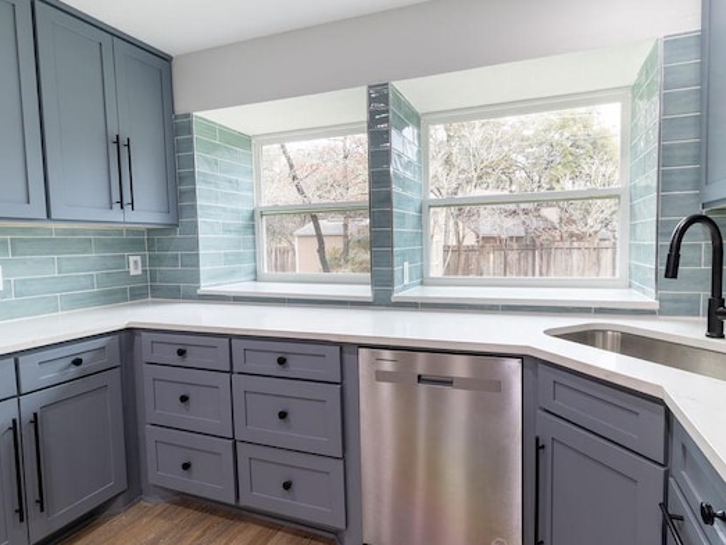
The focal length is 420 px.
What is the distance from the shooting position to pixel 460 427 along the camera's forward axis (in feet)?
4.78

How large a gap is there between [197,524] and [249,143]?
2.21 metres

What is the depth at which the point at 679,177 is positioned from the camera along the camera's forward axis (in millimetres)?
1580

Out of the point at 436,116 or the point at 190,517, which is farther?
the point at 436,116

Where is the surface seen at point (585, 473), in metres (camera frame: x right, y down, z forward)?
(0.64, 0.58, 1.17)

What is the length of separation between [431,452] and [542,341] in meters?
0.56

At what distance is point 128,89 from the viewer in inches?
89.9

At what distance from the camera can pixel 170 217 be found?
251 centimetres

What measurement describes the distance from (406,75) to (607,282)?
1428mm

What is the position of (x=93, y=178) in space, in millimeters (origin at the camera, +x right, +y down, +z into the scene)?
(-1279, -447, 2119)

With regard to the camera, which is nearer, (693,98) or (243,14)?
(693,98)

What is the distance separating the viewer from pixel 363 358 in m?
1.59

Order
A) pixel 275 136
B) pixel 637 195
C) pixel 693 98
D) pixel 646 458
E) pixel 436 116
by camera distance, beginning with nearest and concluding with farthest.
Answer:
1. pixel 646 458
2. pixel 693 98
3. pixel 637 195
4. pixel 436 116
5. pixel 275 136

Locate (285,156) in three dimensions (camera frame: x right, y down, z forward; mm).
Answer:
(-504, -763, 2841)

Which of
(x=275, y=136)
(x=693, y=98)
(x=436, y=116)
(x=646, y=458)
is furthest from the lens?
(x=275, y=136)

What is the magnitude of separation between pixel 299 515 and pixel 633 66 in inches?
93.8

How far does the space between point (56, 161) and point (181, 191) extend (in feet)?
2.17

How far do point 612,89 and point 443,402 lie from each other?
1.76 meters

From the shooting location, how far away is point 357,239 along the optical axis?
2591 millimetres

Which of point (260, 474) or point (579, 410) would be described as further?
point (260, 474)

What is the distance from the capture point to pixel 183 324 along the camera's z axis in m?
1.89

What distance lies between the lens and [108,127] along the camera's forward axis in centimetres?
219

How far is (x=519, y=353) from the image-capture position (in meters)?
1.36
